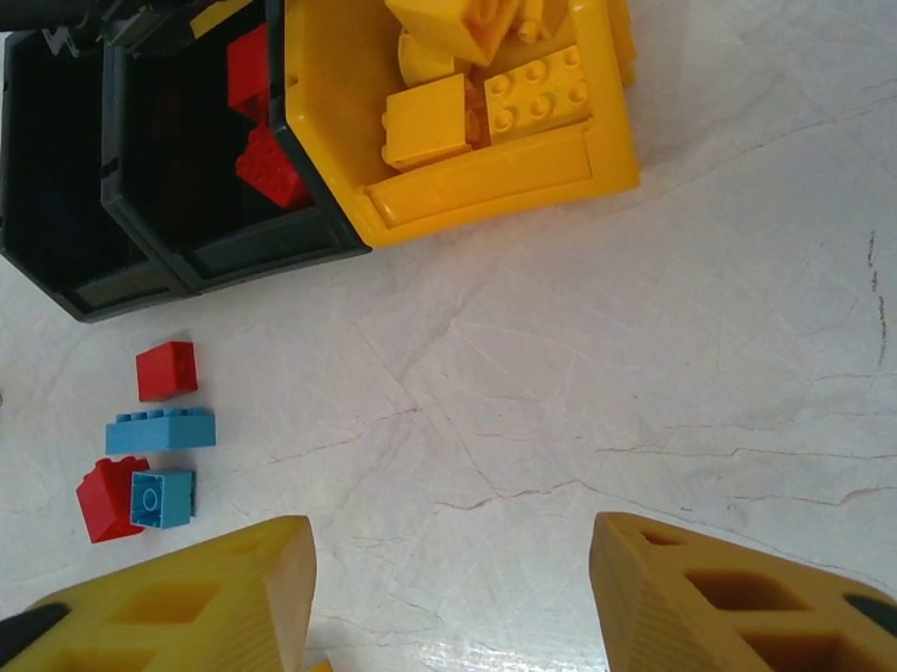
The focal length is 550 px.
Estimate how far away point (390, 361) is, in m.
0.277
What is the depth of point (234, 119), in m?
0.338
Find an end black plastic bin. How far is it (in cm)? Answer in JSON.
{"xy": [175, 139], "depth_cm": 30.1}
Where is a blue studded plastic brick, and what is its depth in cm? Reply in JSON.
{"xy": [166, 427], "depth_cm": 31.2}
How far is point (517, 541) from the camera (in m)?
0.236
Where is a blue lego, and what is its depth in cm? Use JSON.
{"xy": [163, 503], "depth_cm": 32.1}
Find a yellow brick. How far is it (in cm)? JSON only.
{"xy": [540, 97], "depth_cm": 22.1}
